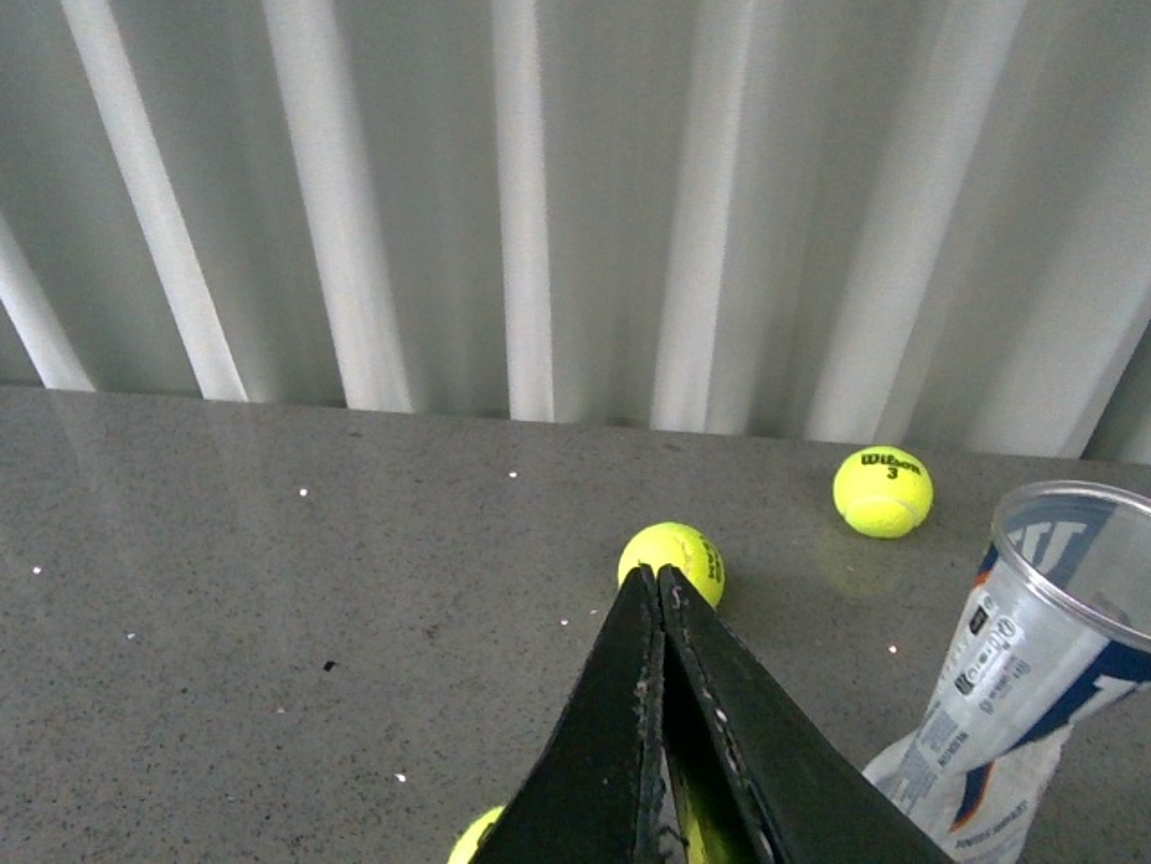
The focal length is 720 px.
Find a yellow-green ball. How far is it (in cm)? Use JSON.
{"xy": [885, 494], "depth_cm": 52.0}
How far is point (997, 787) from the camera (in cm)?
28.4
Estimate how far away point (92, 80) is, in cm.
51.6
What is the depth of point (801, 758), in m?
0.065
